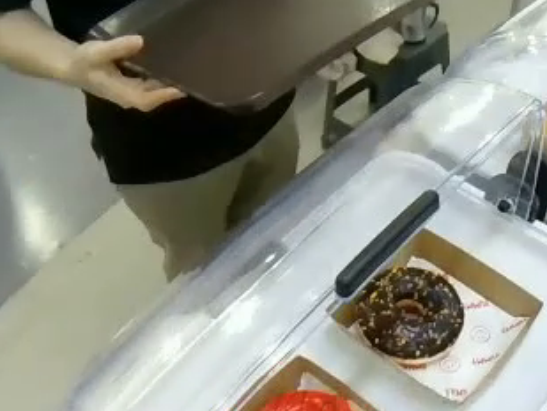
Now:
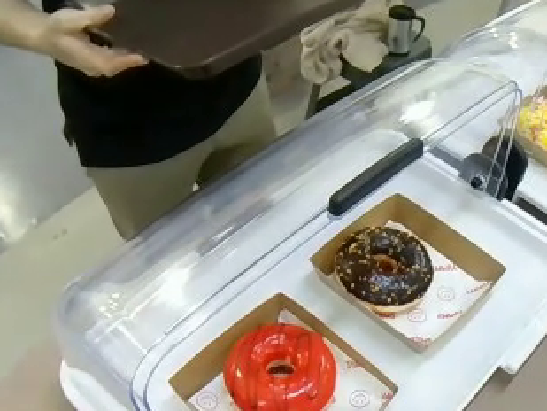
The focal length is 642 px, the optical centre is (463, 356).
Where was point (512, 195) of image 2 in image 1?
[544, 215]
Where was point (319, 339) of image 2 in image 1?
[344, 404]
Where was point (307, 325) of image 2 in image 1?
[330, 388]
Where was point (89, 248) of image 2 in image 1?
[117, 265]
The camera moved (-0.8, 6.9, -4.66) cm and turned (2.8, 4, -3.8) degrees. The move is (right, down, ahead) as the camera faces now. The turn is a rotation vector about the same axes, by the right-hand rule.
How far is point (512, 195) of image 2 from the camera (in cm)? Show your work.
In image 1: (544, 215)
Lens distortion: small
Without the rotation = (544, 215) rotated by (-2.8, -4, 3.8) degrees = (506, 252)
Disparity in y = 252 - 195 = 57 px
Pixels from centre = 252 - 356 = -104 px
Depth = (focal length * move down - pixels from centre * move ahead) / disparity = (642 * 6.9 - (-104) * (-4.66)) / 57 = (4429.8 - 484.64) / 57 = 3945.16 / 57 = 69.2 cm
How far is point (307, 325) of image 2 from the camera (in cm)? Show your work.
In image 1: (330, 388)
Lens distortion: small
Without the rotation = (330, 388) rotated by (-2.8, -4, 3.8) degrees = (279, 410)
Disparity in y = 410 - 325 = 85 px
Pixels from centre = 410 - 356 = 54 px
Depth = (focal length * move down - pixels from centre * move ahead) / disparity = (642 * 6.9 - 54 * (-4.66)) / 85 = (4429.8 - (-251.64)) / 85 = 4681.44 / 85 = 55.1 cm
